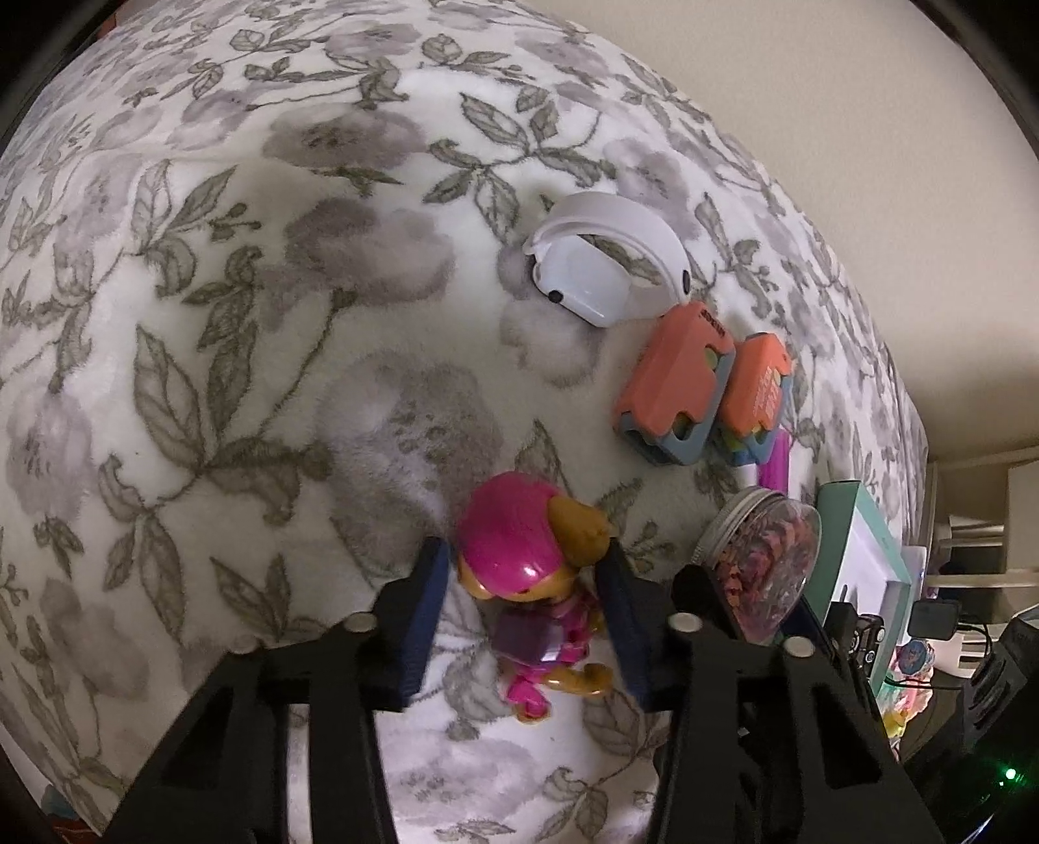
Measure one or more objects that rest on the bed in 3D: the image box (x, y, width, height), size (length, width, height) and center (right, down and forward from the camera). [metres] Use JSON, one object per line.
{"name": "white wristband", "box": [523, 192, 168, 135], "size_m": [0.073, 0.035, 0.043], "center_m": [0.040, -0.058, 0.141]}

